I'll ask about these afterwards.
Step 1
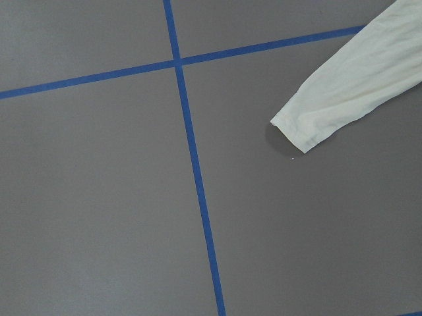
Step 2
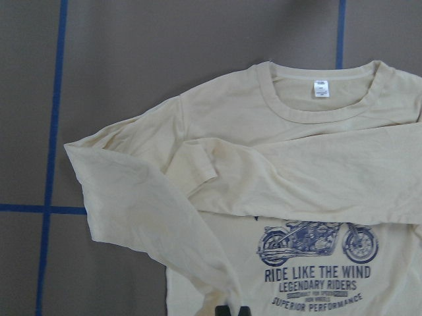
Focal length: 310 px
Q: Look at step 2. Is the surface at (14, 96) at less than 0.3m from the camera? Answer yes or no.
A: no
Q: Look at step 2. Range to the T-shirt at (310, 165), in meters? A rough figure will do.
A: 0.44m
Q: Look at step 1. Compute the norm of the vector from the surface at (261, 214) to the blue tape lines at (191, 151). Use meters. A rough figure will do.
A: 0.13m
